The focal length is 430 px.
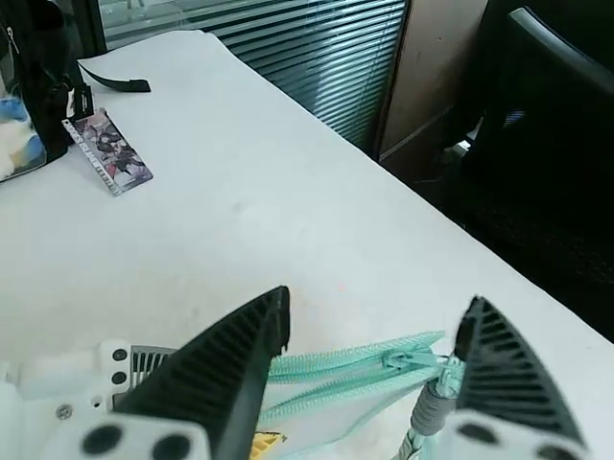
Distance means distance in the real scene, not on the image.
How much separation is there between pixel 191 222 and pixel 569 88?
488 millimetres

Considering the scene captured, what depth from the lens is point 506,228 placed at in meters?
0.727

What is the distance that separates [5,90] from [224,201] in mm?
248

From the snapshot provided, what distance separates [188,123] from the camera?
23.27 inches

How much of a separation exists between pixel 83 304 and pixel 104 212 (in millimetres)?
114

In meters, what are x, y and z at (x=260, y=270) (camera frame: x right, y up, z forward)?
(-0.060, -0.044, 0.469)

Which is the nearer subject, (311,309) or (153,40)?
(311,309)

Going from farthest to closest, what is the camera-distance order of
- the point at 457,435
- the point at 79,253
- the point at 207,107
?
the point at 207,107 → the point at 79,253 → the point at 457,435

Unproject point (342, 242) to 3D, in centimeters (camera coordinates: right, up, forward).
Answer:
(3.1, -1.5, 50.6)

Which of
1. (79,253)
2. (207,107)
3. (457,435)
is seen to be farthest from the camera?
(207,107)

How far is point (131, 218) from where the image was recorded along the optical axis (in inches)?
19.01

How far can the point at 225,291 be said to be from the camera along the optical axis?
453 mm

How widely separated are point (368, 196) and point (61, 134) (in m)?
0.375

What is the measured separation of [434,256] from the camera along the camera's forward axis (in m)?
0.522

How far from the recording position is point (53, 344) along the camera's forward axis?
15.25 inches

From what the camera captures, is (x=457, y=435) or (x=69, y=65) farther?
(x=69, y=65)

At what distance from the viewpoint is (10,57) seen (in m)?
0.427

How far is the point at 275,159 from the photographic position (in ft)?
1.887

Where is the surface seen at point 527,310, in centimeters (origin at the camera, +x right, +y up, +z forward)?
(24.5, -9.3, 50.4)

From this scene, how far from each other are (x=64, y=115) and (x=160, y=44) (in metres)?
0.257

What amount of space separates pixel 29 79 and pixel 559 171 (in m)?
0.682

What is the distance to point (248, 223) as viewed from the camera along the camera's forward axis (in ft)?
1.649

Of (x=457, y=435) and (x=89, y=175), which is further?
(x=89, y=175)
